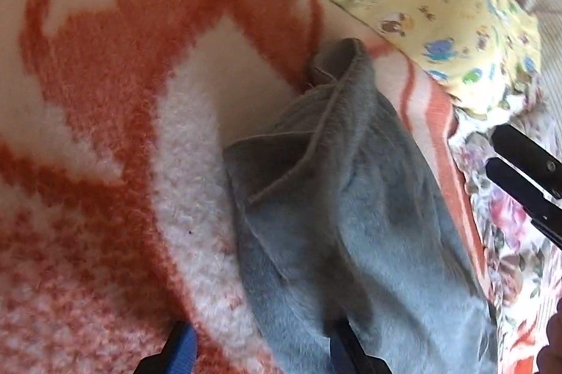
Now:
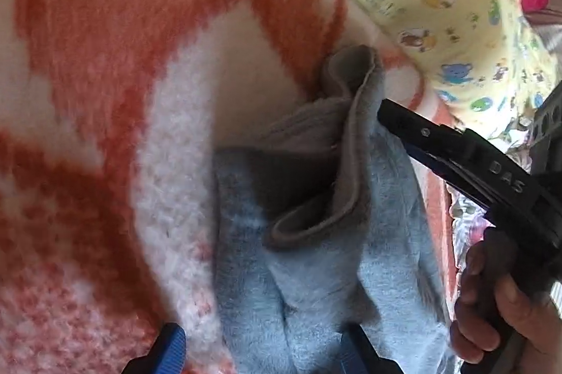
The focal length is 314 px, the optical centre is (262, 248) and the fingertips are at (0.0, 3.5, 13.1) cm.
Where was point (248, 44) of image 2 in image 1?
[237, 55]
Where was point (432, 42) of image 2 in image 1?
[410, 24]
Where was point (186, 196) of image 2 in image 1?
[203, 195]
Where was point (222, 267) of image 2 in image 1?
[245, 256]
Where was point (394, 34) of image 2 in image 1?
[372, 23]
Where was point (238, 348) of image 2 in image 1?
[273, 336]
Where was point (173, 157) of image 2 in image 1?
[185, 161]
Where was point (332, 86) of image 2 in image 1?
[321, 78]
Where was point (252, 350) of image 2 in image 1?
[288, 337]
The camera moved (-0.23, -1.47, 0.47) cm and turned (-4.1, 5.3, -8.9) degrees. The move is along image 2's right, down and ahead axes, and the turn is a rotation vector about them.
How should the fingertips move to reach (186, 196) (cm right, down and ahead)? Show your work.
Same point in image 1: (203, 195)
Lens distortion: small
Corrected for the turn = (203, 195) rotated by (4.1, -5.3, 8.9) degrees = (182, 159)
Parallax in y = 159 - 196 = -37 px
Pixels from centre = 159 - 248 = -89 px
Depth = (focal length * move down - pixels from centre * move ahead) / parallax = (314 * (-1.47) - (-89) * 0.47) / (-37) = (-461.58 - (-41.83)) / (-37) = -419.75 / (-37) = 11.3 cm
Right of the camera = (x - centre x) * depth / focal length = (186 - 262) * 11.3 / 314 = -2.7 cm
Down from the camera = (y - centre y) * depth / focal length = (196 - 248) * 11.3 / 314 = -1.9 cm
From the fingertips = (right, down, depth) - fingertips = (-2.7, -1.9, 11.3) - (0.0, 3.5, 13.1) = (-2.7, -5.4, -1.8) cm
Between the fingers? no
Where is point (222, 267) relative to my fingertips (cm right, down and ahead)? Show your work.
Same point in image 1: (245, 256)
Lens distortion: small
Corrected for the turn = (245, 256) rotated by (4.1, -5.3, 8.9) degrees = (216, 229)
Parallax in y = 229 - 267 = -38 px
Pixels from centre = 229 - 248 = -19 px
Depth = (focal length * move down - pixels from centre * move ahead) / parallax = (314 * (-1.47) - (-19) * 0.47) / (-38) = (-461.58 - (-8.93)) / (-38) = -452.65 / (-38) = 11.9 cm
Right of the camera = (x - centre x) * depth / focal length = (222 - 262) * 11.9 / 314 = -1.5 cm
Down from the camera = (y - centre y) * depth / focal length = (267 - 248) * 11.9 / 314 = 0.7 cm
From the fingertips = (right, down, depth) - fingertips = (-1.5, 0.7, 11.9) - (0.0, 3.5, 13.1) = (-1.5, -2.8, -1.2) cm
Between the fingers? no
